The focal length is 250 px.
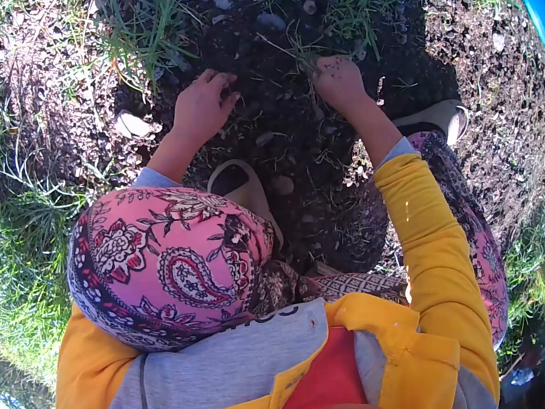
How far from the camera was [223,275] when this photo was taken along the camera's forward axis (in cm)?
16.6

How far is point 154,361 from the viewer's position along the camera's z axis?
151 mm

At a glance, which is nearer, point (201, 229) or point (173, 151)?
point (201, 229)

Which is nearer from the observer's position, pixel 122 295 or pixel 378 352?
pixel 122 295

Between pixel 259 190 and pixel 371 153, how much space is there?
0.806 feet

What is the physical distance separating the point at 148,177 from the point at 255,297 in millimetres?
220

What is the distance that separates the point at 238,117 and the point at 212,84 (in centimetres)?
11.8

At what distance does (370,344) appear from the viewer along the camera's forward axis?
162 mm

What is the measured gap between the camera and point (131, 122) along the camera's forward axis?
1.318 ft

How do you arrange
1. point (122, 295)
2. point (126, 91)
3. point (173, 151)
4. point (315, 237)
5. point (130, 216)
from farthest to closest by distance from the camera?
point (315, 237) → point (126, 91) → point (173, 151) → point (130, 216) → point (122, 295)

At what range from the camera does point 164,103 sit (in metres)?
0.420

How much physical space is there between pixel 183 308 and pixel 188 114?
0.853ft

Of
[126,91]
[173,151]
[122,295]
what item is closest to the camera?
[122,295]

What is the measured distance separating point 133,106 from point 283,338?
0.476 m

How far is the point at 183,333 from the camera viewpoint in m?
0.158

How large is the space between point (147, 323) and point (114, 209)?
8.2cm

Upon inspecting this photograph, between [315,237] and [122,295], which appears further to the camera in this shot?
[315,237]

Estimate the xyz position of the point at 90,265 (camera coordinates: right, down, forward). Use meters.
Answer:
(-0.108, 0.039, 0.119)

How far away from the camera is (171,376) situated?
0.139 meters

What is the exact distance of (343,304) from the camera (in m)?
0.200

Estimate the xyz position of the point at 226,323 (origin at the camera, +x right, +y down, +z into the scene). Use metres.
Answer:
(-0.033, 0.094, 0.180)

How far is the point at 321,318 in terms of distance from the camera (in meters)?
0.176

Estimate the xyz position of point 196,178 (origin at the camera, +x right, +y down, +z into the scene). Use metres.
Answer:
(-0.156, -0.053, 0.501)
